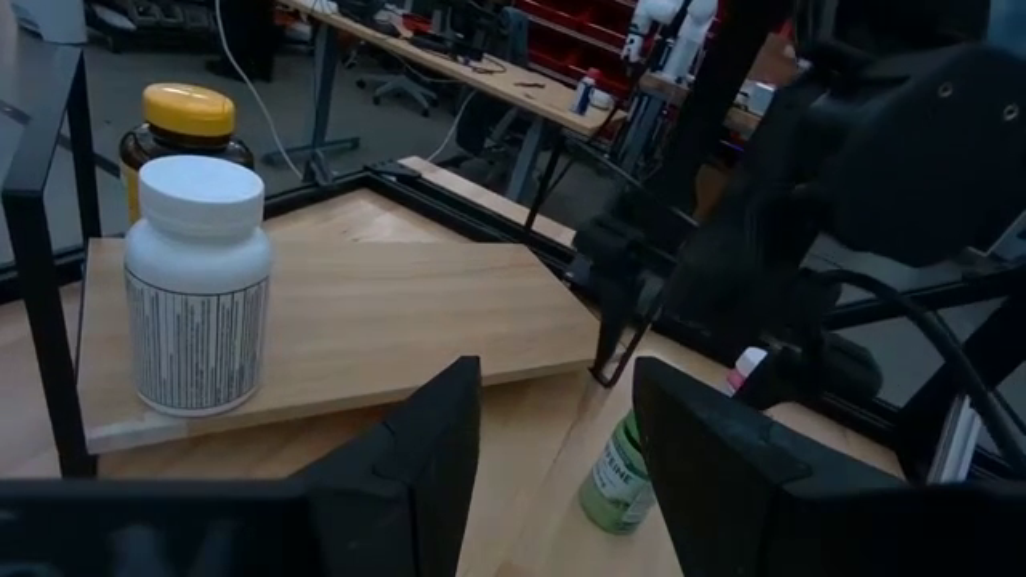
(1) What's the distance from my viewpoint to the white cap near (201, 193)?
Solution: Around 0.228 meters.
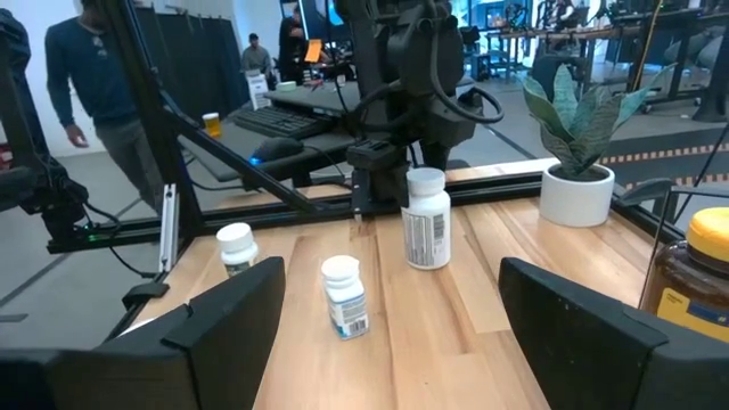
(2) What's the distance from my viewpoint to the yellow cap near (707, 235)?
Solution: Around 0.210 meters.
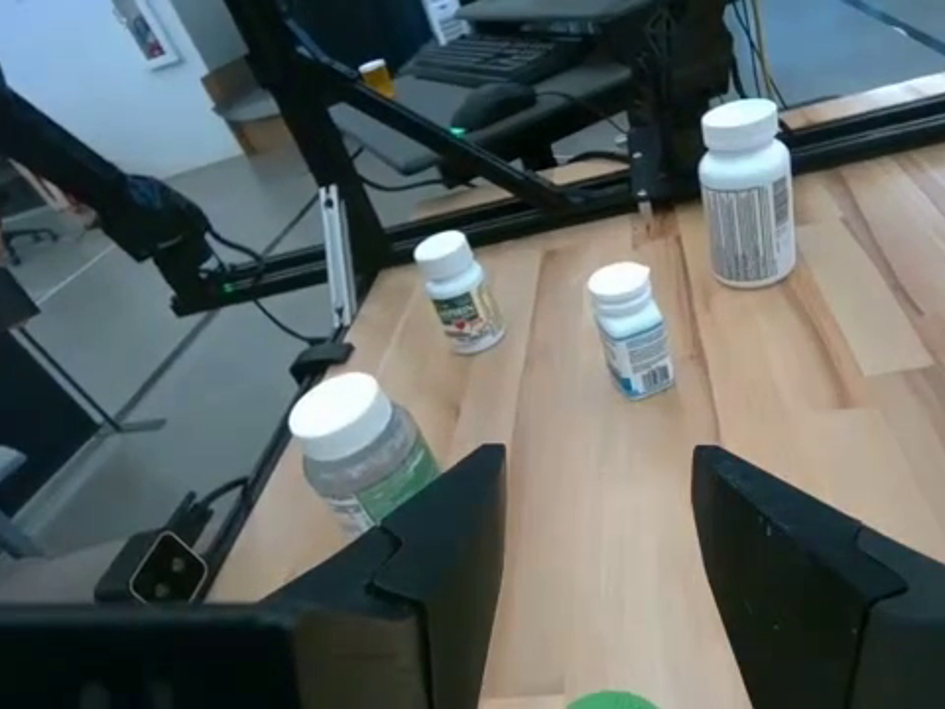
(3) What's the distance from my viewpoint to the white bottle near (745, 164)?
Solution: Around 0.444 meters.
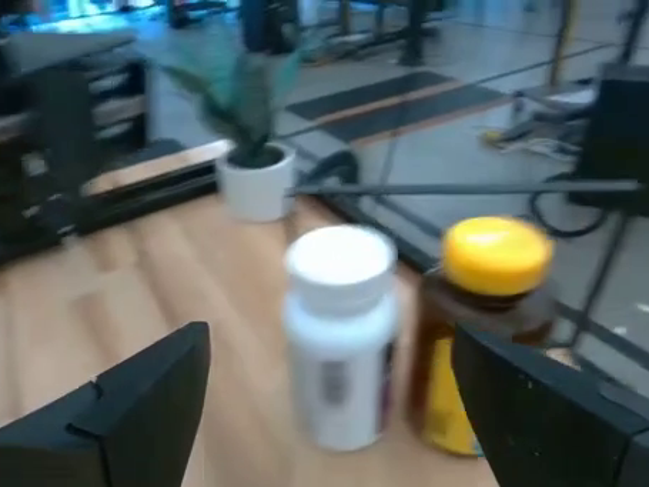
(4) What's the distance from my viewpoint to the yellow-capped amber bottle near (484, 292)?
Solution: Around 0.218 meters.
